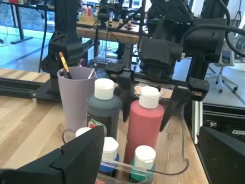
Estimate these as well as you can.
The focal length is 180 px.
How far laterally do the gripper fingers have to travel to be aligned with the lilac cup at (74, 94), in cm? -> 13.0 cm left.
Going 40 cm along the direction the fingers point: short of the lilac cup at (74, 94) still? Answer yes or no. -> No.
